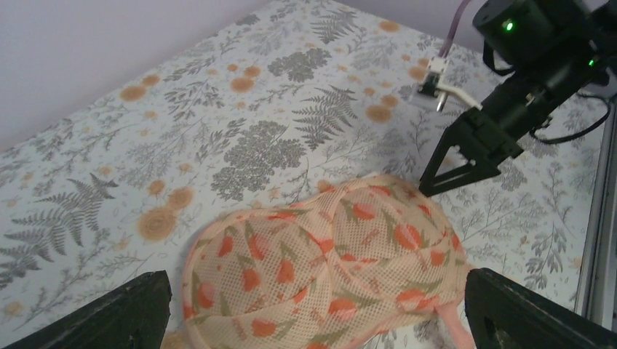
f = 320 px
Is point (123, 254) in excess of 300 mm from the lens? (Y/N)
Y
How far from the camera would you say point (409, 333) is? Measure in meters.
Around 0.317 m.
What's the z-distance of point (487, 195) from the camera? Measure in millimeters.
Its depth is about 424 mm.
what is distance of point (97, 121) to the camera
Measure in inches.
18.8 in from the camera.
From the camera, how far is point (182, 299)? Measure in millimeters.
Somewhere near 317 mm.
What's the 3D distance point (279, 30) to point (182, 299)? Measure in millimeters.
That's roughly 555 mm.
